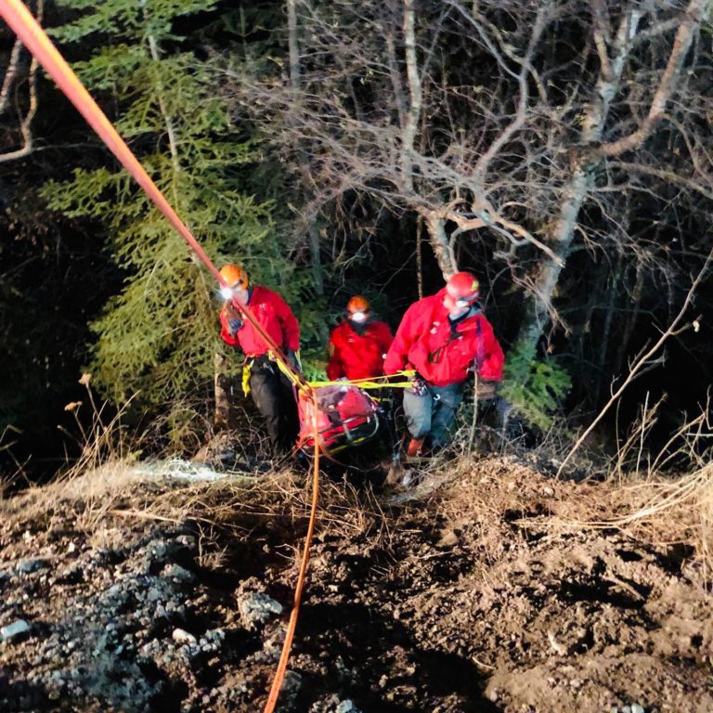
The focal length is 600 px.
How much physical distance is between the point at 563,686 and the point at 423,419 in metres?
3.44

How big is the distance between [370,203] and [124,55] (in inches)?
131

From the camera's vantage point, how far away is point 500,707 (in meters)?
2.69

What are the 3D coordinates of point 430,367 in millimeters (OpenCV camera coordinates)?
(714, 103, 5793)

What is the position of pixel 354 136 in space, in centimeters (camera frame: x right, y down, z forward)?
(-3, -239, 648)

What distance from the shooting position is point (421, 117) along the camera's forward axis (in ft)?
24.0

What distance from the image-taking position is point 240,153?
682 cm

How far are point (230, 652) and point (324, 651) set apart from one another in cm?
46

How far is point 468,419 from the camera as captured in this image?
767cm

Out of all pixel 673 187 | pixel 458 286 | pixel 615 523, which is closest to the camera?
pixel 615 523

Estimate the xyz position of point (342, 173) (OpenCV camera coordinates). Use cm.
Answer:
(-16, -204, 665)

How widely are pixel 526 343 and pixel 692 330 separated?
7.52 m

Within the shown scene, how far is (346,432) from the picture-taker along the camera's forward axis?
18.6ft

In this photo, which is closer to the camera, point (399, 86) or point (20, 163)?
point (399, 86)

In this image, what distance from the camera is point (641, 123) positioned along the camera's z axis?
20.9 ft

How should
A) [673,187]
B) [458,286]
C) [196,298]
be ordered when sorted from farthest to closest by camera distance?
[673,187] → [196,298] → [458,286]

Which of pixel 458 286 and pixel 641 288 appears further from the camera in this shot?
pixel 641 288

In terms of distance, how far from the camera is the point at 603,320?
13.2 m

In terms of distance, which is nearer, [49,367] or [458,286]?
[458,286]

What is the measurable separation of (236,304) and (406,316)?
1.79m

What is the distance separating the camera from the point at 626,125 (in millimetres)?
6668

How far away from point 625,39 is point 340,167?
3.23m

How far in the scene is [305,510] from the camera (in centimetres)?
454
